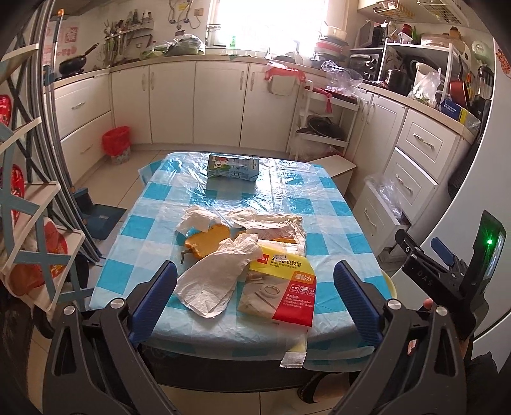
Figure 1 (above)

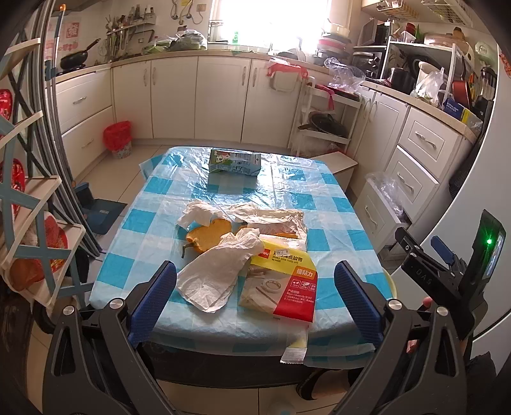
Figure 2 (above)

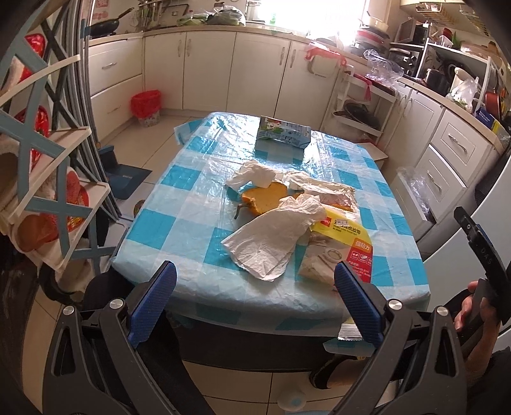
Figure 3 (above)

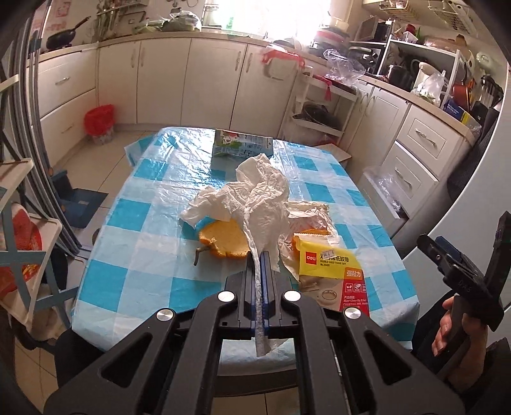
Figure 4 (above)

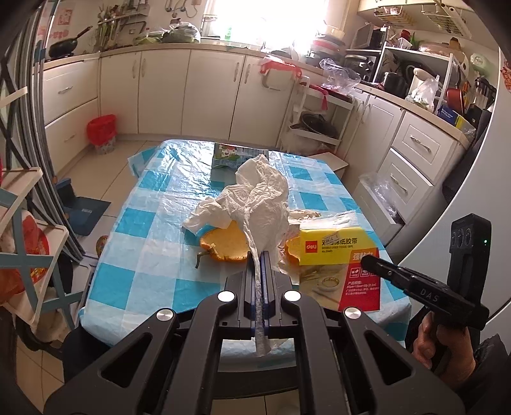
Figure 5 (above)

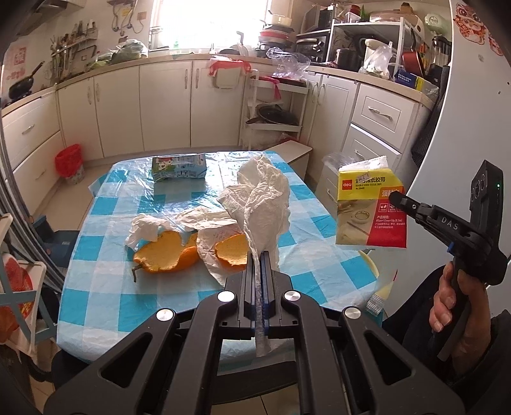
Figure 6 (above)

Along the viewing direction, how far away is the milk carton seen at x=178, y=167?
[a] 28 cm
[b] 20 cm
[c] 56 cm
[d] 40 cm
d
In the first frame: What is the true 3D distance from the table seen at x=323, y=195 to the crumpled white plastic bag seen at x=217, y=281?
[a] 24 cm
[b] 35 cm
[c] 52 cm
b
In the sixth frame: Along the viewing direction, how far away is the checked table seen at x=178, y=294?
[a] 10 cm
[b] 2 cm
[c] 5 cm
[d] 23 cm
d
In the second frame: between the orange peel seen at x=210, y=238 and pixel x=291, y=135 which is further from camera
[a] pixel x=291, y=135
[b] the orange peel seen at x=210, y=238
a
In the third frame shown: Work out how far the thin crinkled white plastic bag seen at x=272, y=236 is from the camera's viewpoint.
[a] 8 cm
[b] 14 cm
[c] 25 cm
c
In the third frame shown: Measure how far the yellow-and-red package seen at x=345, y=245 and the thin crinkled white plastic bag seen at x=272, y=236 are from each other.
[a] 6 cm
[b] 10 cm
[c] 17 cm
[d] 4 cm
b
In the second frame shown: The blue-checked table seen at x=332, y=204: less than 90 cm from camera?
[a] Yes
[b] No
a
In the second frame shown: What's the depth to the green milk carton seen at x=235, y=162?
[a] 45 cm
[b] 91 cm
a
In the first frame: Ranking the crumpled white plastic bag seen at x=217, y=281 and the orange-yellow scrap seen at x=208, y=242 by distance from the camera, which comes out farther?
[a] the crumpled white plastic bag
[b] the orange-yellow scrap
b
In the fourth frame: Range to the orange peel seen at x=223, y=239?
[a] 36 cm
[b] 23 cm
b
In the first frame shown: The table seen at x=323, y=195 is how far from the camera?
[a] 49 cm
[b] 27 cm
a
